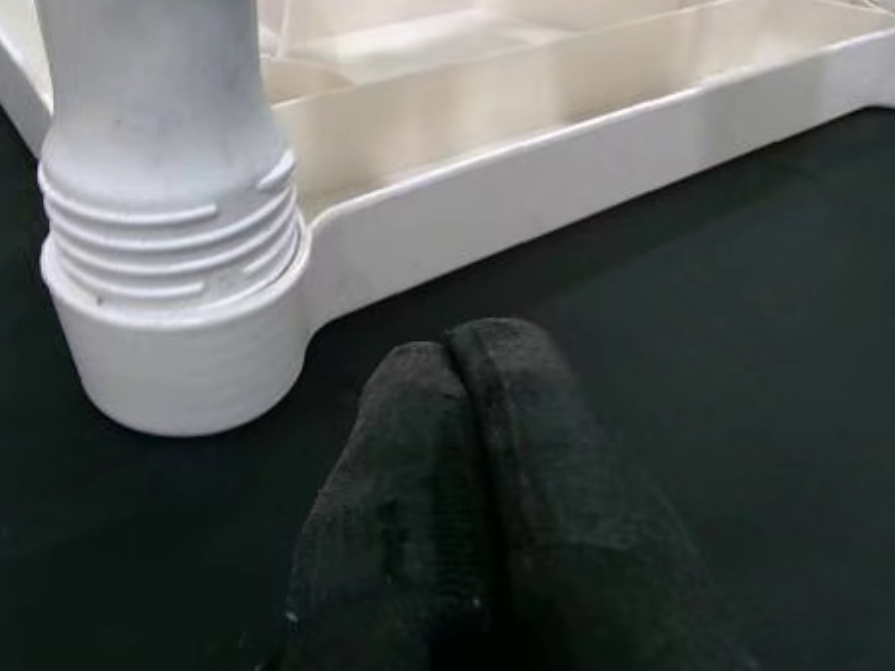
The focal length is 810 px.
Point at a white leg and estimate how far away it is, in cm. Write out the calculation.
Location: (174, 253)
Edge pixels: (53, 127), (267, 107)
Size in the image = sqrt((267 - 53)^2 + (127 - 107)^2) = 215 px
True size: about 3.4 cm
Depth = focal length * true size / size in the image = 810 * 3.4 / 215 = 12.8 cm
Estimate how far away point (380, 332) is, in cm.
18.6
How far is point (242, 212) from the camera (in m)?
0.13
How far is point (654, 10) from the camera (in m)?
0.31
